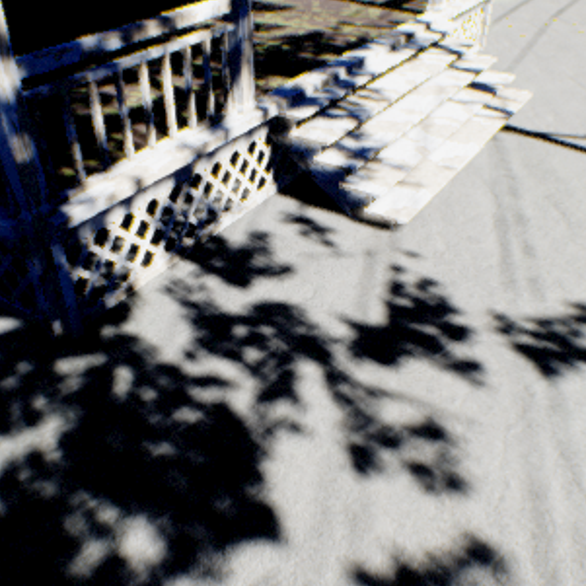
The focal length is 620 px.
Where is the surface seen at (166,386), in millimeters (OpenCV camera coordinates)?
(-926, 690, 4476)

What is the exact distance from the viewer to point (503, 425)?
4.21 metres

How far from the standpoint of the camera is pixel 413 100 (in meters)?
7.82

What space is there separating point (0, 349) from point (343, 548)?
3077 millimetres

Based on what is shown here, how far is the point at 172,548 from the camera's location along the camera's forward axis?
3.41m

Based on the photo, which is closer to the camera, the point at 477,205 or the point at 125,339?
the point at 125,339

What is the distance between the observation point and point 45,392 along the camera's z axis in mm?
4411

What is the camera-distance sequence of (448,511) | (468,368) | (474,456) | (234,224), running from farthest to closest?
1. (234,224)
2. (468,368)
3. (474,456)
4. (448,511)

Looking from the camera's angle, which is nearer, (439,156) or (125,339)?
(125,339)

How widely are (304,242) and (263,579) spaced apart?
354cm

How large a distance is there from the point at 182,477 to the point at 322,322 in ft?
6.05

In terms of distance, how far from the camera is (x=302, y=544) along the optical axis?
136 inches

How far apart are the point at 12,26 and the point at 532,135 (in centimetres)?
744

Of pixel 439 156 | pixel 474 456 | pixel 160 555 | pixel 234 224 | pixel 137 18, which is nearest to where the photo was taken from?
pixel 160 555

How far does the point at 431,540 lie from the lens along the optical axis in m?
3.48

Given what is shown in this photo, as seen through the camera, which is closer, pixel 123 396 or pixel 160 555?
pixel 160 555

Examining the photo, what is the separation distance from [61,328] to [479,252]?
12.7 ft

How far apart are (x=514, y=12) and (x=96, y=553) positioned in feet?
48.5

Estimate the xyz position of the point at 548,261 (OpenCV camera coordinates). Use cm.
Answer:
(236, -27, 590)

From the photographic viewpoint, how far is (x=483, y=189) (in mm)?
7135

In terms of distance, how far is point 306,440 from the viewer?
4069 mm

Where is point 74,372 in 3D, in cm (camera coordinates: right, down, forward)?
(-164, 61, 459)

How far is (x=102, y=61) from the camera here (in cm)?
777
